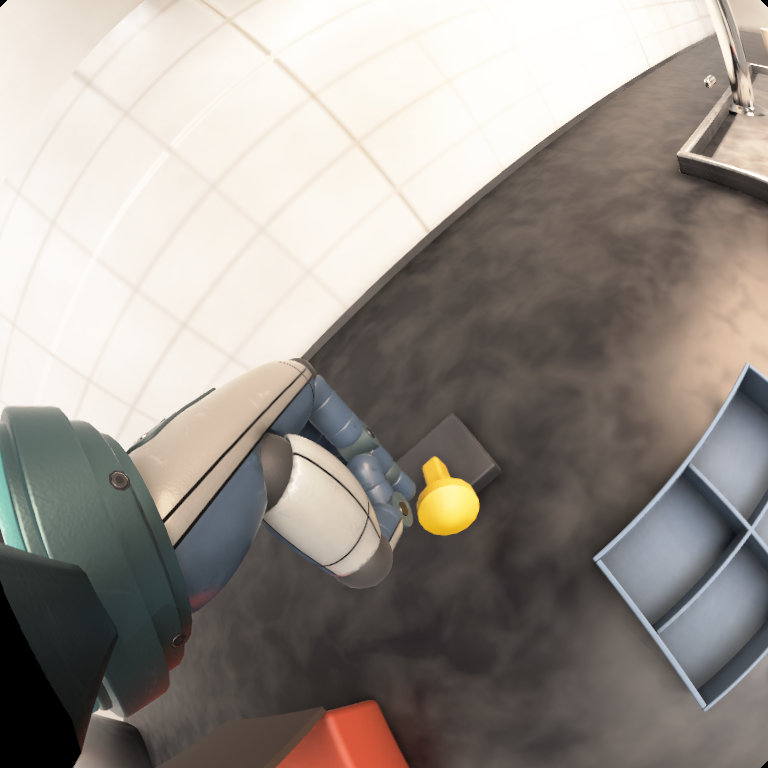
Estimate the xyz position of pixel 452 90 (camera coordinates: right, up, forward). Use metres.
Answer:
(0.092, 0.394, 0.302)

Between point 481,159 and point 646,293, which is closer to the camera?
point 646,293

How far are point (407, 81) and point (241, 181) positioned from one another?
0.800 ft

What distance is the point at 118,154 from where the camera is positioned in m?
0.211

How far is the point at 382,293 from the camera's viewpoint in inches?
17.51

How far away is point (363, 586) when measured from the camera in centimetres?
9.2

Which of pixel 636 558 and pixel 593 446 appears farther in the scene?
pixel 593 446

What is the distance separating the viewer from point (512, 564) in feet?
0.575

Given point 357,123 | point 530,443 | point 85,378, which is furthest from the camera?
point 85,378

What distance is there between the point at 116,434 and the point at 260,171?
442 millimetres

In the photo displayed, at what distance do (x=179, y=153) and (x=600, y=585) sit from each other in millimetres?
528

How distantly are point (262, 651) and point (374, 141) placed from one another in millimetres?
597

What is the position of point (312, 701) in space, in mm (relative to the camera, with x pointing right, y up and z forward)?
(-63, -281, 184)

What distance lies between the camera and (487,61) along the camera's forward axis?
28.1 cm

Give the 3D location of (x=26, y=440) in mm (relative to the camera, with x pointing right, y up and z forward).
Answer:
(-52, -8, 26)

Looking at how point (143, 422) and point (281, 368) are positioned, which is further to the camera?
point (143, 422)

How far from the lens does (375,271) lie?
0.423 metres

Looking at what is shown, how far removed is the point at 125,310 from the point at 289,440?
0.395m

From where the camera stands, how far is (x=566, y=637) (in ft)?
0.418

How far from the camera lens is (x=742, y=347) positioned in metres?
0.126

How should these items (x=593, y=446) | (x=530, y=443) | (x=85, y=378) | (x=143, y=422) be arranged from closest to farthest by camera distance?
(x=593, y=446)
(x=530, y=443)
(x=85, y=378)
(x=143, y=422)

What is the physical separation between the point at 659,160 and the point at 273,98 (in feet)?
1.573

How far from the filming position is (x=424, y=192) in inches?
15.01
